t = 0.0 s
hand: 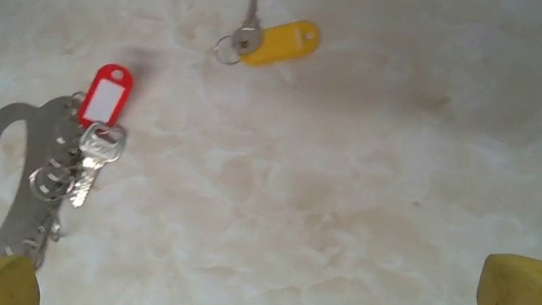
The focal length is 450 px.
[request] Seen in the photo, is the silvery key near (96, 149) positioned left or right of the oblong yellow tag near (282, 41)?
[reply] Left
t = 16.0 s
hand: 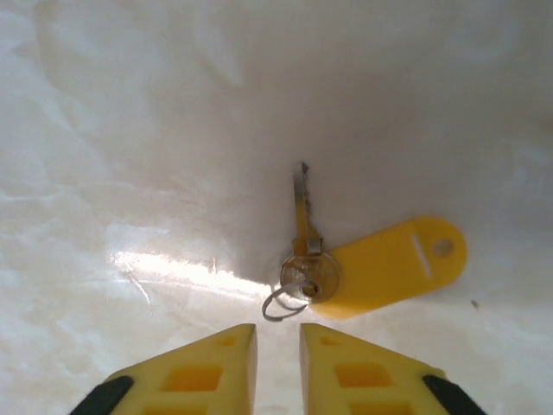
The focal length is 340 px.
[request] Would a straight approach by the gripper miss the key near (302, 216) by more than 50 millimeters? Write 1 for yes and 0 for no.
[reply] 0
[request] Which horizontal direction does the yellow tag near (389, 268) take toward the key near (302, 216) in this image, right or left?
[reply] Left
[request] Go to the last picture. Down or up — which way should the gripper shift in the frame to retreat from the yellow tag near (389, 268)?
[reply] Down
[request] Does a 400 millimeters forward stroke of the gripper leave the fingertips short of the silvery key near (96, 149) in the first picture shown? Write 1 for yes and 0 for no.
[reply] 0
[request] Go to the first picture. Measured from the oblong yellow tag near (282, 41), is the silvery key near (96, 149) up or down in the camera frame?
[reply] Down
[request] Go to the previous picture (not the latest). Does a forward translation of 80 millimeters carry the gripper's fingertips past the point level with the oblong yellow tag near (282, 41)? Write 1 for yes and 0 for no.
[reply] 0
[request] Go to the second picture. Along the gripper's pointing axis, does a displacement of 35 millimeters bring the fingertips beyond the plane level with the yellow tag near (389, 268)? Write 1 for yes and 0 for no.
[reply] 1
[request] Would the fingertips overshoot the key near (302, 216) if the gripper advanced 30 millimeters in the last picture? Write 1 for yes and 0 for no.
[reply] 1
